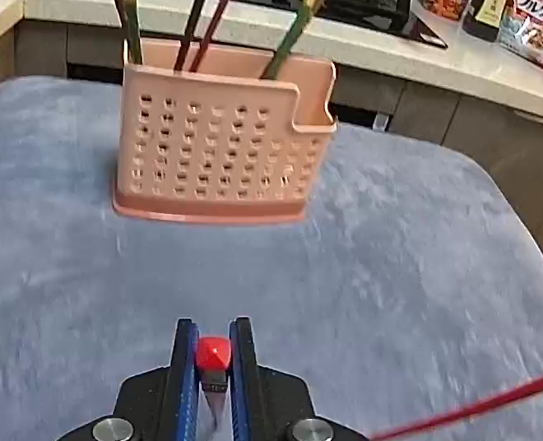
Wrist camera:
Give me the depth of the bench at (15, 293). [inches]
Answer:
13.5 in
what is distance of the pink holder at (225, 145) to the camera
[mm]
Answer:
413 mm
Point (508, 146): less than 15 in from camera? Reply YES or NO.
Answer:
NO
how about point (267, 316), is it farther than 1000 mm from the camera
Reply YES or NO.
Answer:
NO
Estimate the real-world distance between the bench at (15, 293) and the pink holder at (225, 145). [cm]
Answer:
20.6 cm
